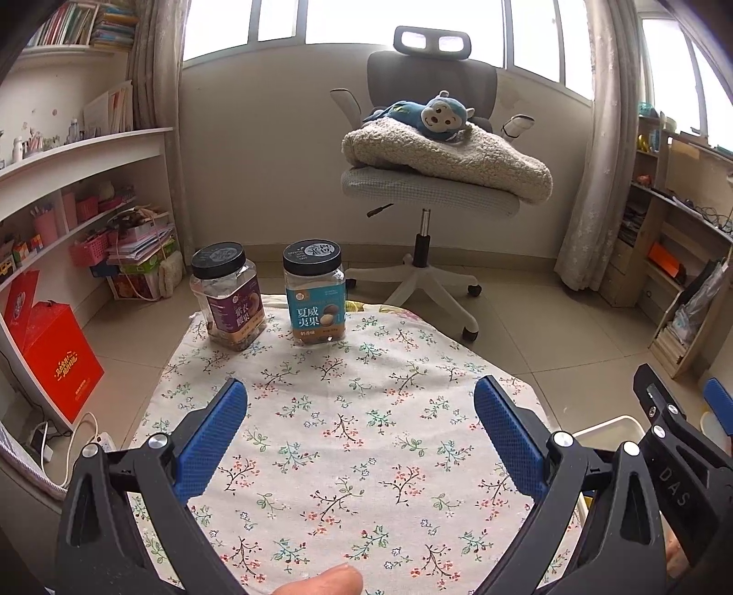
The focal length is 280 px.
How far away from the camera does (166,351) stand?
2.639 ft

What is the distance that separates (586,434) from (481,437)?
197 millimetres

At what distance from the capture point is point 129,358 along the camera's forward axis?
747mm

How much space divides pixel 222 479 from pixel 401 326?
40.0cm

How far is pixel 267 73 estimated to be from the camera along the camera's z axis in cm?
86.0

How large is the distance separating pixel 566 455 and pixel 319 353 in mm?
425

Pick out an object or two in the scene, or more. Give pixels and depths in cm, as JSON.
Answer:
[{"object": "purple label", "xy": [231, 301], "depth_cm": 40.6}, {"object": "folded cream fleece blanket", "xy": [449, 156], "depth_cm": 56.7}, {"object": "grey office chair", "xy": [431, 192], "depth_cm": 61.3}, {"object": "teal label", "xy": [315, 294], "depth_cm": 42.6}, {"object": "blue plush monkey", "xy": [426, 115], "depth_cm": 58.4}]

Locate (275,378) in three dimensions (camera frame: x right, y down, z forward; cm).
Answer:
(-13.1, 11.6, 40.9)

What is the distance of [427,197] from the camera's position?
62.2cm

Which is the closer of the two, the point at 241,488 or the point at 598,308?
the point at 241,488

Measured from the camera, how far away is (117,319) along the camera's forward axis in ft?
2.996

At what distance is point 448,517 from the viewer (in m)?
0.239

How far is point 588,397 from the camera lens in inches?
26.13

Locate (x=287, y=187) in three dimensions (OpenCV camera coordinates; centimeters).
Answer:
(-33.0, -52.0, 116.3)

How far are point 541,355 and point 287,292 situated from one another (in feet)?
2.888

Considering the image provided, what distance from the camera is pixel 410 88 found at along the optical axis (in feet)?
2.716

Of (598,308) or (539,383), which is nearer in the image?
(539,383)

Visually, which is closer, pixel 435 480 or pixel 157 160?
pixel 435 480
